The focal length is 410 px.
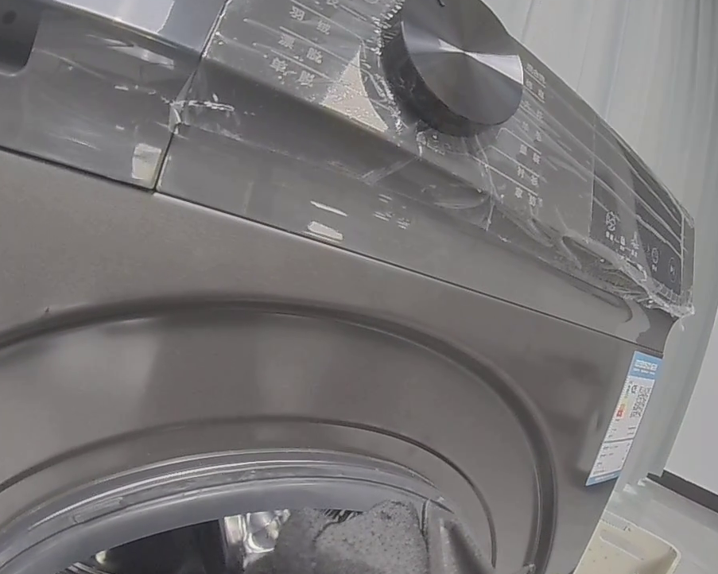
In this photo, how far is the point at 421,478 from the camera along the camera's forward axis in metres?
0.20

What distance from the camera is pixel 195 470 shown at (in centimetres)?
14.6

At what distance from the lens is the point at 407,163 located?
0.14 m

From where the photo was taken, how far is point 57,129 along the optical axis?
0.10 meters

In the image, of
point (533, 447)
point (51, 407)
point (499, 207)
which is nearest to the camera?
point (51, 407)

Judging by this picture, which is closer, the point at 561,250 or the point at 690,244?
the point at 561,250

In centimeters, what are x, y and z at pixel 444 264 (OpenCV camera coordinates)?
(3.4, -0.9, 16.4)

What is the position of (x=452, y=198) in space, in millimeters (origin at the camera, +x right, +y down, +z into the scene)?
(36, -35, 156)

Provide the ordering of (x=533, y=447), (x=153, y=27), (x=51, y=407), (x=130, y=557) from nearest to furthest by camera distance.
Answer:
(x=153, y=27)
(x=51, y=407)
(x=533, y=447)
(x=130, y=557)

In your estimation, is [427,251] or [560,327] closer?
[427,251]

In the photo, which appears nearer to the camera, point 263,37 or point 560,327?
point 263,37

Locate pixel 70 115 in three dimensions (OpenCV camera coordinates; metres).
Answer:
(-0.082, -0.047, 0.099)

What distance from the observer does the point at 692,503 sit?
1.62 meters

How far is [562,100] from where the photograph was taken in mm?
188

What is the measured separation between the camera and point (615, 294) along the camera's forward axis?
0.23 metres

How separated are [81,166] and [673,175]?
69.63 inches

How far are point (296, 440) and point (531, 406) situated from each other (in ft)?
0.43

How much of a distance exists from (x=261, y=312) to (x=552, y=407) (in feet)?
0.59

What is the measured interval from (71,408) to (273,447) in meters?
0.08

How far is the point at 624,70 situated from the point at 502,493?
4.458 feet

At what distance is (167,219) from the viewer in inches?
4.65

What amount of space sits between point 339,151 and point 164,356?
0.09m

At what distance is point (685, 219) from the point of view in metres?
0.28
